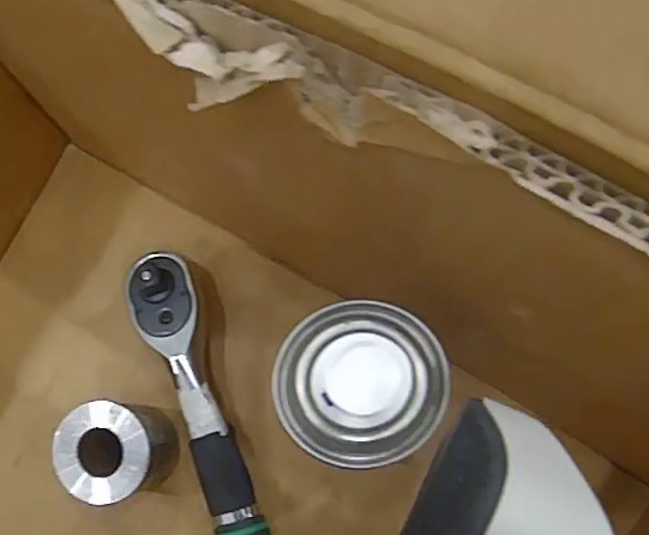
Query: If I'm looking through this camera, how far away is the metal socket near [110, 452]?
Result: Approximately 20.3 cm
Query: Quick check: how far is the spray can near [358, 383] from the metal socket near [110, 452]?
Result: Approximately 11.2 cm
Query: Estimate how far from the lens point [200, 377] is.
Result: Approximately 22.6 cm
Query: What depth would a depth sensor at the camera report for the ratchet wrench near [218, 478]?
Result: Approximately 21.6 cm
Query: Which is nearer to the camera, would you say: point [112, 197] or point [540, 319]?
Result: Point [540, 319]
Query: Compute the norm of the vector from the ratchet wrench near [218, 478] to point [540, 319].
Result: Approximately 13.1 cm
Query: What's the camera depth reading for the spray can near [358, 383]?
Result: Approximately 14.7 cm
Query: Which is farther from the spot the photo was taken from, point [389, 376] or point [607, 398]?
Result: Point [607, 398]
